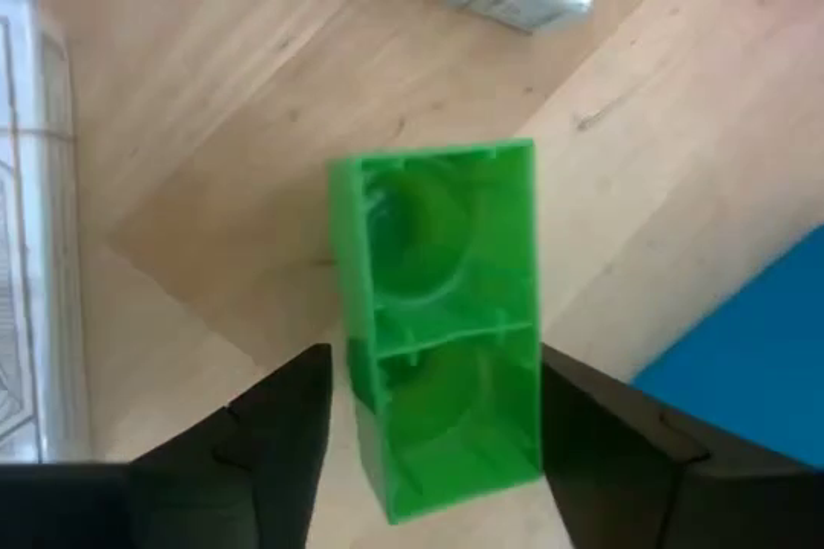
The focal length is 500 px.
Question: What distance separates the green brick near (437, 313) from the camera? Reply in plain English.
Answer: Depth: 0.098 meters.

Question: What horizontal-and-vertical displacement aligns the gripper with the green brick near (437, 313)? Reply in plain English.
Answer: Slide 0.002 meters to the right and 0.014 meters up.

